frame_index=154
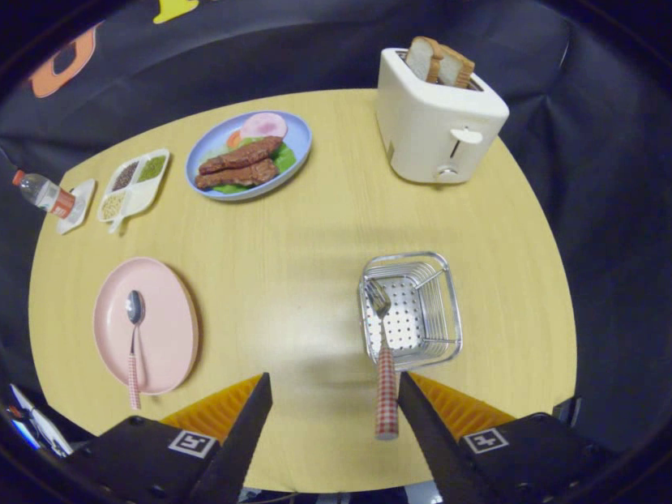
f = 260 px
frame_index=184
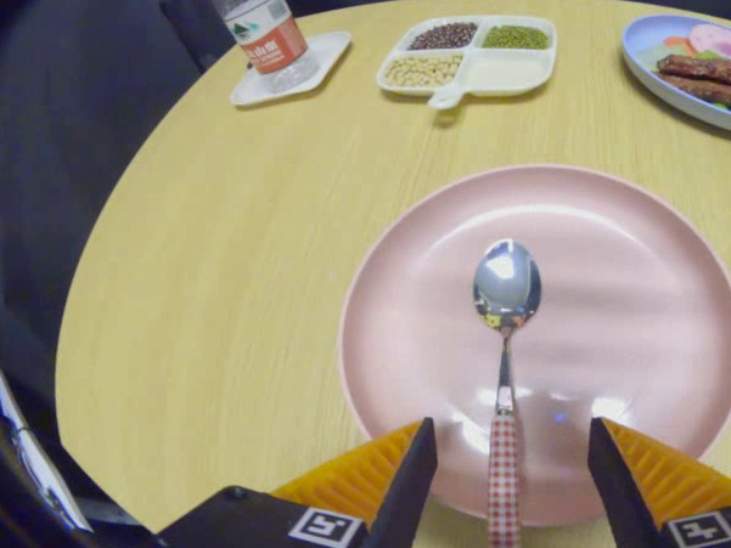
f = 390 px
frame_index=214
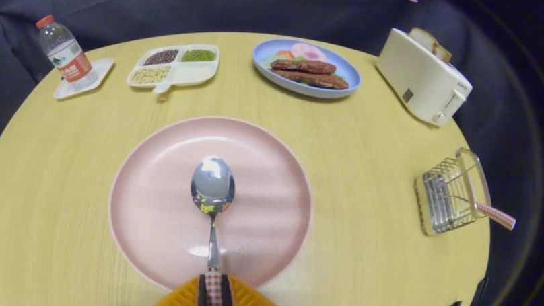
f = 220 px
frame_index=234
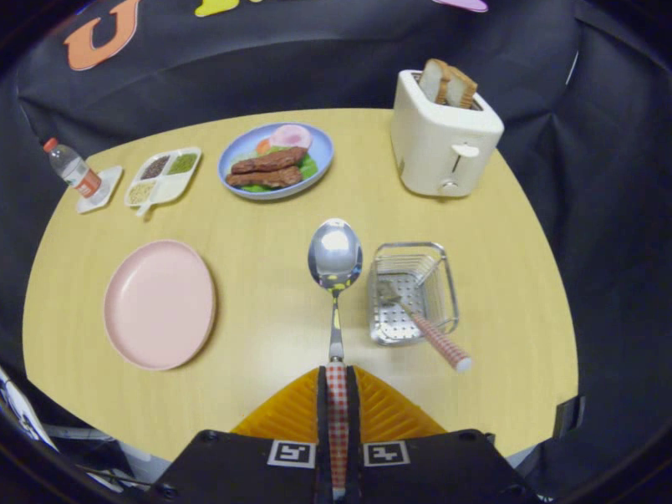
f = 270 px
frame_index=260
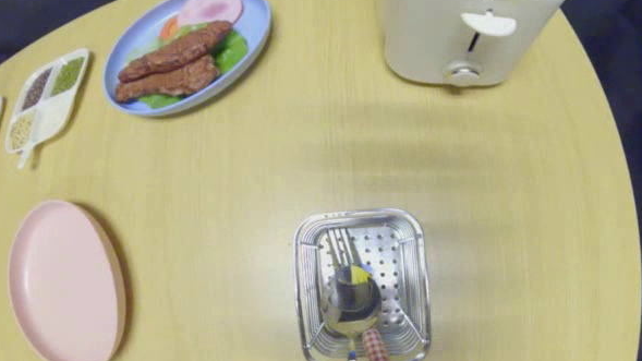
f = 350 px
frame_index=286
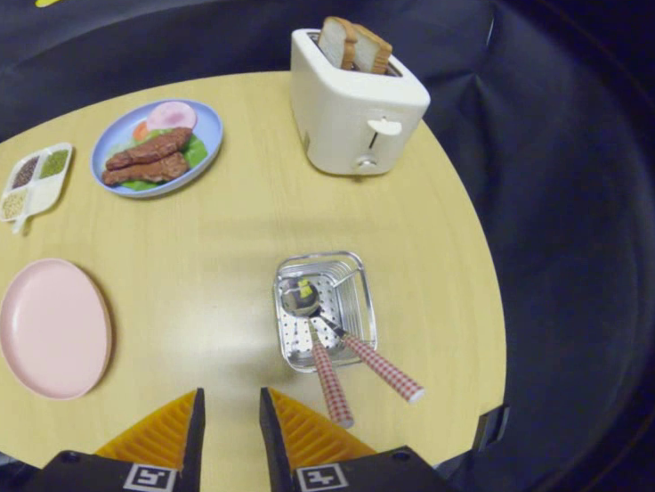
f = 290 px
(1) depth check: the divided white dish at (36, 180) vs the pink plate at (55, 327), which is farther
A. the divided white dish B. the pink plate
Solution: A
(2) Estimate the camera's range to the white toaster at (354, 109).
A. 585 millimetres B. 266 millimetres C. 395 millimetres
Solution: B
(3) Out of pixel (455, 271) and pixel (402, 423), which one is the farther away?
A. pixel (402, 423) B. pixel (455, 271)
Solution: B
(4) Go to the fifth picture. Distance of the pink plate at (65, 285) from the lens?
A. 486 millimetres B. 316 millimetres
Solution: B
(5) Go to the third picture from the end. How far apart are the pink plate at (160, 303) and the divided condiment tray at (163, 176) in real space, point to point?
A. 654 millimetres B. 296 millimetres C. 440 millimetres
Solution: B
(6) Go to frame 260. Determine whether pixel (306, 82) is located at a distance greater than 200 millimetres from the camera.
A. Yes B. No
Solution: A
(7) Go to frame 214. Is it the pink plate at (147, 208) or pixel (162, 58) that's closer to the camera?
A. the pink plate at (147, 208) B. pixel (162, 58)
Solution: A
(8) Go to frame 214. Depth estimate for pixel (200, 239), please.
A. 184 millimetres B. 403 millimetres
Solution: A
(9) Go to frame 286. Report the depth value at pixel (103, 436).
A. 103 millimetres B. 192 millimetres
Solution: B
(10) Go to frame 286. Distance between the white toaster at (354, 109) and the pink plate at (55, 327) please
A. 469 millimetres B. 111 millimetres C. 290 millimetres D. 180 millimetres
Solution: A
